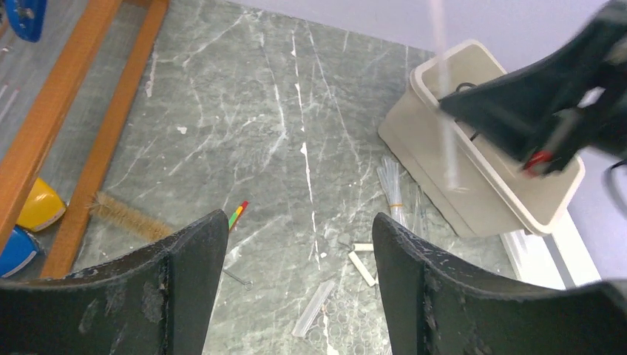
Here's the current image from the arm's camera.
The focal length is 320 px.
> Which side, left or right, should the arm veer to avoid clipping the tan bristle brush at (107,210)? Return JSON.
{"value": "right"}
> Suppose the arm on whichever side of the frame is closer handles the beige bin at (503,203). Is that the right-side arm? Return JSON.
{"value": "yes"}
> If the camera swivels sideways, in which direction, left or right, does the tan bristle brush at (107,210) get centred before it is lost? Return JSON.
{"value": "left"}
